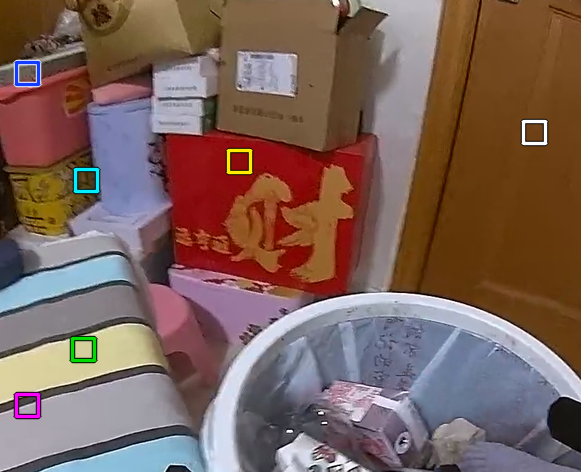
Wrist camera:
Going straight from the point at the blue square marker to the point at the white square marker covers 982 mm.
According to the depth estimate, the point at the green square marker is 264 mm from the camera.
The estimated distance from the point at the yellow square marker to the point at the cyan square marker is 405 mm.
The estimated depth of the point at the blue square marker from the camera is 783 mm.
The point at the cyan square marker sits 995 mm from the camera.
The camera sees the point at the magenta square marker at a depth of 219 mm.
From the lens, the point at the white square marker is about 749 mm away.
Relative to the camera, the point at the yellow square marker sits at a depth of 850 mm.
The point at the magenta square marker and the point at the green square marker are 55 mm apart.
